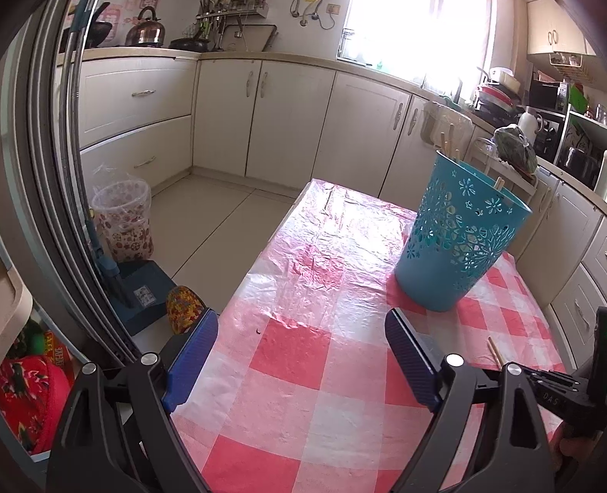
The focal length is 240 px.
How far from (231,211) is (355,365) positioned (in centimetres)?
106.6

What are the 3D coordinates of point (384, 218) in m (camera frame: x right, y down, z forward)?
(0.143, -0.050, 0.400)

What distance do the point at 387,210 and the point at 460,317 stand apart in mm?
245

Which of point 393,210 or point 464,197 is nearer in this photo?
point 464,197

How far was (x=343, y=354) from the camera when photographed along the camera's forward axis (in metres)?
0.182

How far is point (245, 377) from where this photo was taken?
0.146 metres

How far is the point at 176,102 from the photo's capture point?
0.933 metres

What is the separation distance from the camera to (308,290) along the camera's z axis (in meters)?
0.232

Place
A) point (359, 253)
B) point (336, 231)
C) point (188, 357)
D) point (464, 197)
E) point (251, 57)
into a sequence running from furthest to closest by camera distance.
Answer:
1. point (251, 57)
2. point (336, 231)
3. point (359, 253)
4. point (464, 197)
5. point (188, 357)

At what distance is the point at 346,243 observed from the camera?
313 millimetres

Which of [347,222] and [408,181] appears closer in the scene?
[347,222]

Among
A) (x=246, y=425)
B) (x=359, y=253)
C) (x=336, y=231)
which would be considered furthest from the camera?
(x=336, y=231)

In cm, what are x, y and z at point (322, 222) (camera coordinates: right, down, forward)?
(2.7, -3.4, 33.7)

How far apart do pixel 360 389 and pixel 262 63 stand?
4.204ft

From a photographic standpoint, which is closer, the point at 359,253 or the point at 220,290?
the point at 359,253

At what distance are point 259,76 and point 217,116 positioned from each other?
0.326 meters

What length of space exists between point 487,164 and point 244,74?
122.1 centimetres

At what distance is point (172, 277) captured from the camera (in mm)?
736

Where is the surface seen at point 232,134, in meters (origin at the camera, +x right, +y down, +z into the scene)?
(-0.385, -0.614, 1.154)

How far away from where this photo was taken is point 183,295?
0.565 meters

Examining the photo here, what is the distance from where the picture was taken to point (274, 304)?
20.7 centimetres

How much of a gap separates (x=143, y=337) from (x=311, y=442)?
64.3 cm

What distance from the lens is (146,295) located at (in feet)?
2.042
